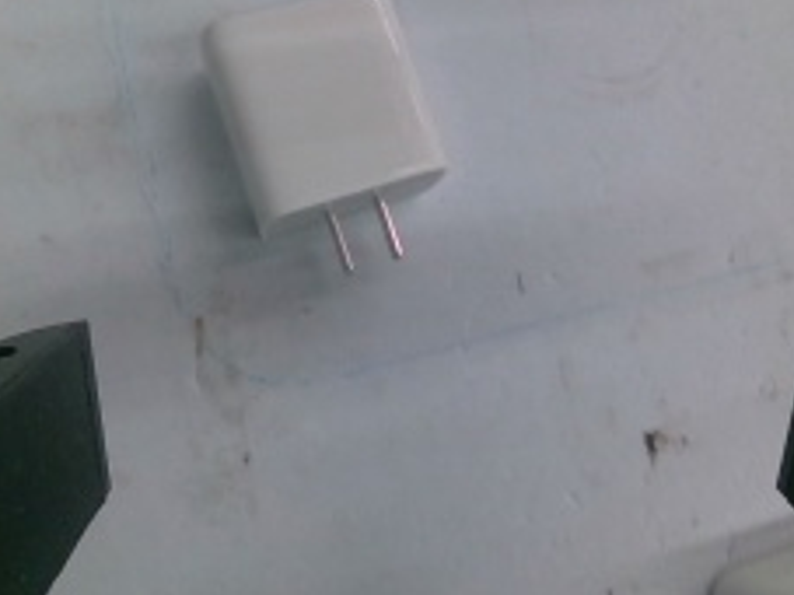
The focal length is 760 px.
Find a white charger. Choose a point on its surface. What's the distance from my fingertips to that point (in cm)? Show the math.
Where the fingertips would meet: pixel (439, 397), depth ≈ 11.4 cm
White charger: pixel (323, 106), depth ≈ 17.9 cm
Ahead = object depth − fingertip depth = 17.9 − 11.4 = 6.5 cm
Right of the fingertips ≈ -2.2 cm
Down from the fingertips ≈ -6.4 cm
Total distance = √(ahead² + right² + down²) = √(6.5² + (-2.2)² + (-6.4)²) = 9.4 cm
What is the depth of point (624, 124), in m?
0.216
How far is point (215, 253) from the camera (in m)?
0.196
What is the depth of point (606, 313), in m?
0.212
